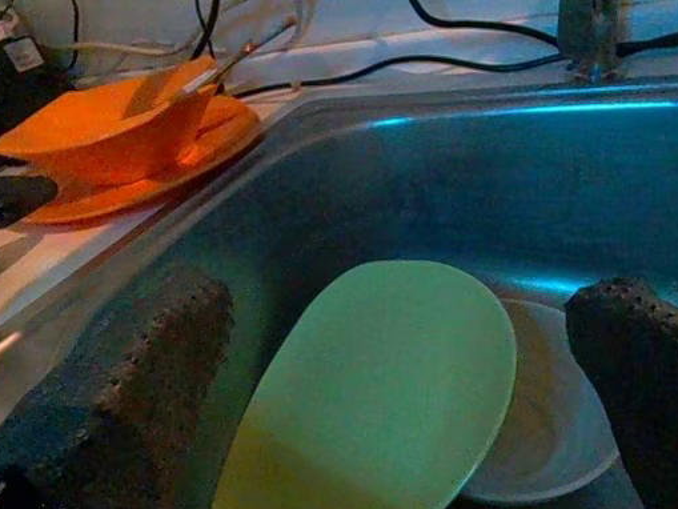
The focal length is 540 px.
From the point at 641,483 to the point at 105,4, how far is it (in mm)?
718

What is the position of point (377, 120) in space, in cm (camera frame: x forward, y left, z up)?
(44.4, -3.2, 11.1)

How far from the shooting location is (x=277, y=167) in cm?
43.1

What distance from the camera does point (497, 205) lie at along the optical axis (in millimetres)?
435

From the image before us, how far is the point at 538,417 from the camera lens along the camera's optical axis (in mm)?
330

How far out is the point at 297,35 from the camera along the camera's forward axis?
55.1cm

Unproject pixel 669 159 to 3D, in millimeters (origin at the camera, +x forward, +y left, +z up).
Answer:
(351, -224, 65)

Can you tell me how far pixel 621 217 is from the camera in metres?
0.387

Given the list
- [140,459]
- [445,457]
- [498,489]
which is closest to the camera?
[140,459]

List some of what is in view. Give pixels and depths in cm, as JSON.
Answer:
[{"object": "white bowl", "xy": [548, 411], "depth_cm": 33.1}]

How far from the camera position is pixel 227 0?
544 millimetres

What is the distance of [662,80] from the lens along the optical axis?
1.151ft

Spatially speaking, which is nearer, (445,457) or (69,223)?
(445,457)

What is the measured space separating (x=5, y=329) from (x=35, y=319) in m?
0.015

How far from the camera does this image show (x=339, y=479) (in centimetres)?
30.3

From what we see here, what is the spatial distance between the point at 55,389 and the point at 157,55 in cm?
64.9

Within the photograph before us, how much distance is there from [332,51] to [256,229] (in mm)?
228

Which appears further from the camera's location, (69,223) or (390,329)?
(69,223)
